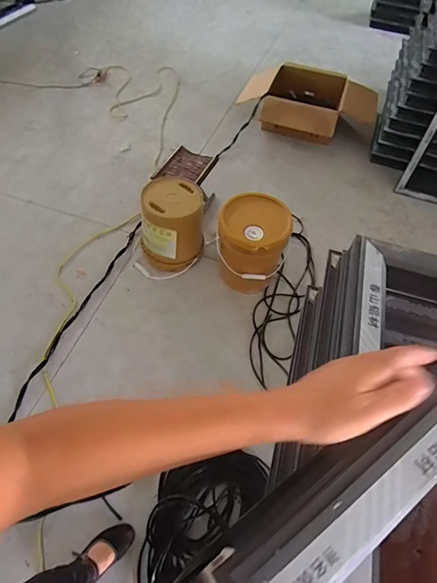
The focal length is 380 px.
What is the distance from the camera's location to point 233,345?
1689 mm

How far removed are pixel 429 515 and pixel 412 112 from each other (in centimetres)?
219.2

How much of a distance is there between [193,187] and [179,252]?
0.303m

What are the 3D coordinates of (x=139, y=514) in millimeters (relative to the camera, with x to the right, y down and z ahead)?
(-257, 719, 1243)

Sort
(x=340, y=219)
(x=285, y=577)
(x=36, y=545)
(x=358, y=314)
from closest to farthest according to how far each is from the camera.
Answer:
(x=285, y=577), (x=358, y=314), (x=36, y=545), (x=340, y=219)

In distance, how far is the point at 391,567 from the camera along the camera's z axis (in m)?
0.614

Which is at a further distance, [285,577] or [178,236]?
[178,236]

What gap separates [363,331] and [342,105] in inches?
96.93

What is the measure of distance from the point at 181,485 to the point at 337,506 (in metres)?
1.131

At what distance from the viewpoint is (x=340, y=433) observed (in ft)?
0.996

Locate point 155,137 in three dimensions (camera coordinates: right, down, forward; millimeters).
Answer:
(-411, -1004, 2442)

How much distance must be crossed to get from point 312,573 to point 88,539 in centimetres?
117.1

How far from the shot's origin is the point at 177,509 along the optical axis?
4.102ft

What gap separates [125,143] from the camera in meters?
2.331

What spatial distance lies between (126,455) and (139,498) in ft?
3.683

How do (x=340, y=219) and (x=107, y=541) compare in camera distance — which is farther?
(x=340, y=219)

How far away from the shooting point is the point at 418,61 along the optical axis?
201.5cm

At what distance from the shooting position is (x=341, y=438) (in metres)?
0.306

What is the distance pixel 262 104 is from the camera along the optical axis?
2355 mm

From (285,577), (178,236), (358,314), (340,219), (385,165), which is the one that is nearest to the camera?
(285,577)

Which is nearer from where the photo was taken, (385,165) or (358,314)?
(358,314)

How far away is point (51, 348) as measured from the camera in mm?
1539

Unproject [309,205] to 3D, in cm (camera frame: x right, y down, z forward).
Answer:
(52.4, -50.5, 220.0)
